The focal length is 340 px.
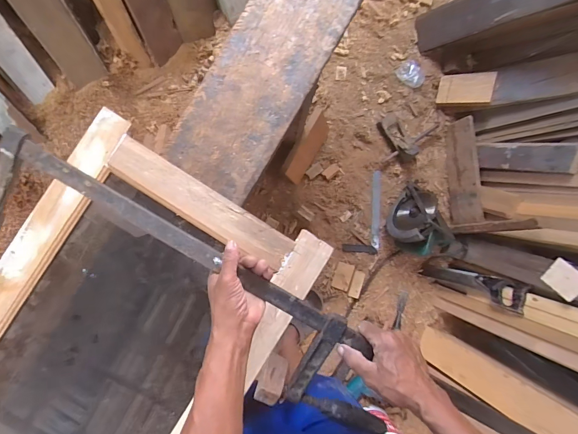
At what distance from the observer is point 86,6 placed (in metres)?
0.867

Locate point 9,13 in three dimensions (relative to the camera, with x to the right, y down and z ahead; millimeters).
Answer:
(-631, -459, 710)

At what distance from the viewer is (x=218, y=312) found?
446mm

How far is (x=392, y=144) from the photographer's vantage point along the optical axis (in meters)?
1.232

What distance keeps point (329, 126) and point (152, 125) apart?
60.8 cm

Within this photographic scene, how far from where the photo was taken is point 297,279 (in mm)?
593

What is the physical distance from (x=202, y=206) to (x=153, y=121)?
556mm

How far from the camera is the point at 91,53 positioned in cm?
88.5

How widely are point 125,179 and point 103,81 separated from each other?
1.842ft

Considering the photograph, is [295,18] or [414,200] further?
[414,200]

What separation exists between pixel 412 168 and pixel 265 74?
811 millimetres

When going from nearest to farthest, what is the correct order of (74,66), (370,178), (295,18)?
(295,18) < (74,66) < (370,178)

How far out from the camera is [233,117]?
625 millimetres

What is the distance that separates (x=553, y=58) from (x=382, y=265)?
78.3 centimetres

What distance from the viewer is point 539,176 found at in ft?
3.426

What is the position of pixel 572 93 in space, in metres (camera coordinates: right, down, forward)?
(0.789, -0.347, 1.028)

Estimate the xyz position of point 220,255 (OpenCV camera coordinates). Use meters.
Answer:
(-0.103, 0.057, 0.492)

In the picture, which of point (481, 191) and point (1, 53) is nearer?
point (1, 53)

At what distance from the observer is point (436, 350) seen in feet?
4.056

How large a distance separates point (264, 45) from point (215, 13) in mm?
531

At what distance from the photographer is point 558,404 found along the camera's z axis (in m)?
0.960

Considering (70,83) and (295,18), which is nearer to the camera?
(295,18)

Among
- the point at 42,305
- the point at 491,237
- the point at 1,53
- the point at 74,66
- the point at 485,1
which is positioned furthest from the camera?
the point at 491,237
